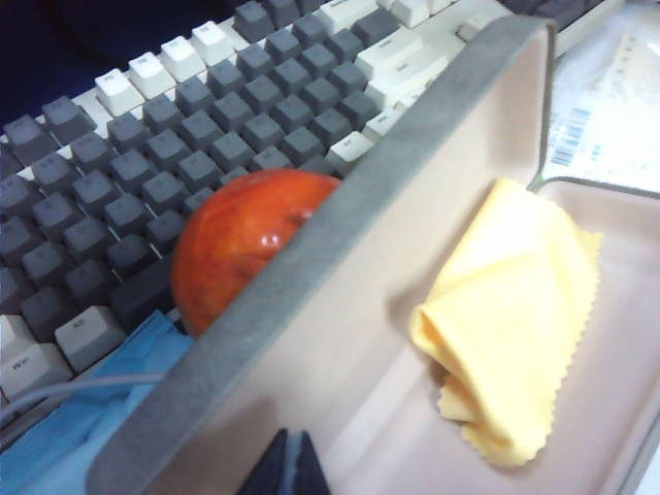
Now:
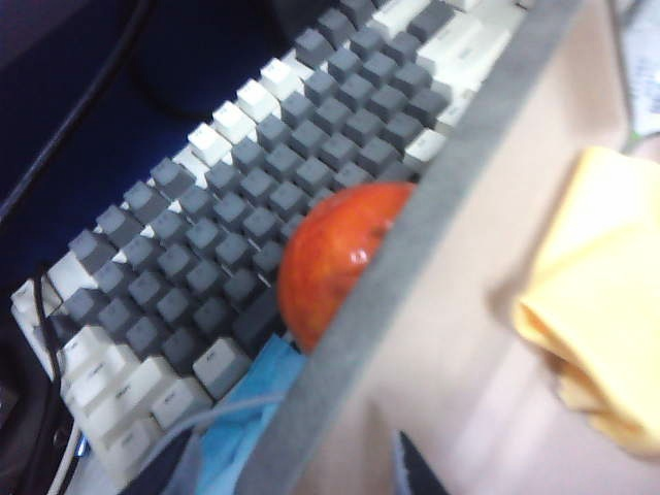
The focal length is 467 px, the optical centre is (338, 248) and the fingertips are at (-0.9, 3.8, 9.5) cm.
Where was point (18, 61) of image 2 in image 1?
out of view
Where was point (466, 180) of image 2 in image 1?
[396, 181]
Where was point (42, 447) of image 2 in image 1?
out of view
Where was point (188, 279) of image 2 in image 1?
[65, 235]
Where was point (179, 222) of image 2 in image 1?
[67, 169]
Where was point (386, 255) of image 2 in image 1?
[304, 241]
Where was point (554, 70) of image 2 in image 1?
[490, 96]
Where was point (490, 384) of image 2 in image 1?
[377, 386]
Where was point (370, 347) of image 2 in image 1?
[273, 331]
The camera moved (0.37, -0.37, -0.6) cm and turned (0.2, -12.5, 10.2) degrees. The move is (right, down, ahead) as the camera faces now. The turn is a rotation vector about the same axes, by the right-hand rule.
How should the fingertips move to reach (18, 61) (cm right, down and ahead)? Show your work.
Match in image 1: out of view, so can't triangulate
Estimated depth ≈ 22.3 cm
Right of the camera = (x − centre x) × depth ÷ focal length = (18 − 338) × 22.3 ÷ 467 = -15.3 cm
Down from the camera = (y − centre y) × depth ÷ focal length = (61 − 248) × 22.3 ÷ 467 = -8.9 cm
From the fingertips = (right, down, depth) − fingertips = (-15.3, -8.9, 22.3) − (-0.9, 3.8, 9.5) = (-14.4, -12.7, 12.8) cm
Would closing now pinch that exact spot? no
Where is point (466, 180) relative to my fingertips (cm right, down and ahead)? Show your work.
Match in image 1: (396, 181)
Lens distortion: small
With the camera's turn undone = (396, 181) rotated by (-0.2, 12.5, -10.2) degrees = (490, 160)
Parallax in x = 490 − 466 = 24 px
Pixels from centre = 490 − 338 = 152 px
Depth = (focal length × move right − pixels from centre × move ahead) ÷ parallax = (467 × 0.37 − 152 × (-0.6)) ÷ 24 = (172.79 − (-91.2)) ÷ 24 = 263.99 ÷ 24 = 11.0 cm
Right of the camera = (x − centre x) × depth ÷ focal length = (466 − 338) × 11.0 ÷ 467 = 3.0 cm
Down from the camera = (y − centre y) × depth ÷ focal length = (180 − 248) × 11.0 ÷ 467 = -1.6 cm
From the fingertips = (right, down, depth) − fingertips = (3.0, -1.6, 11.0) − (-0.9, 3.8, 9.5) = (3.9, -5.4, 1.5) cm
Would closing now pinch that exact spot? no
